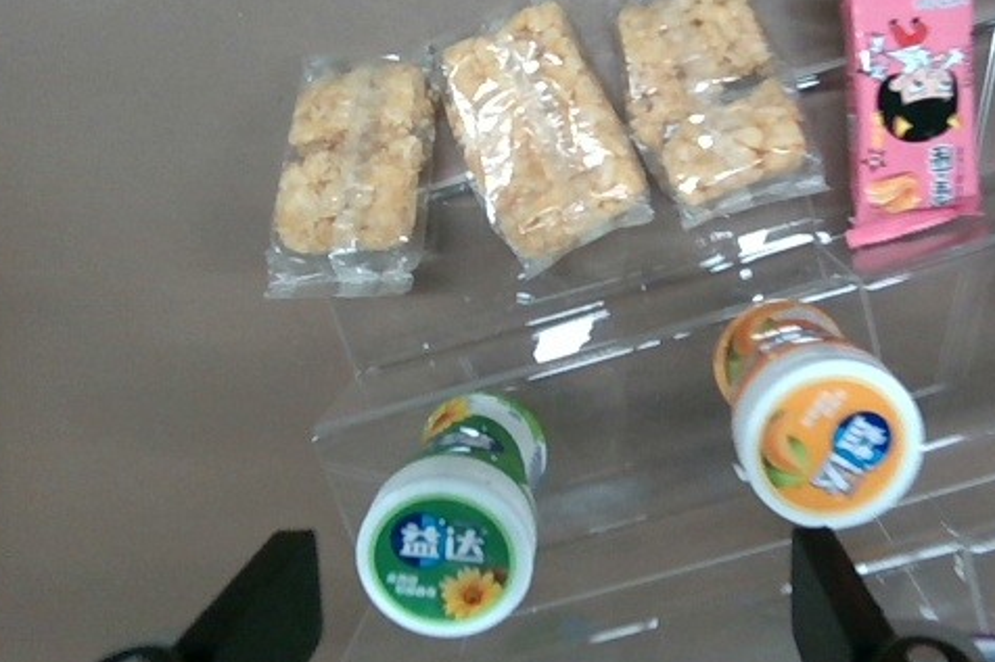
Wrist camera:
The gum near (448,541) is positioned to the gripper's left.
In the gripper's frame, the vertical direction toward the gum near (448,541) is down.
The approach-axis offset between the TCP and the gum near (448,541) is 3 inches.
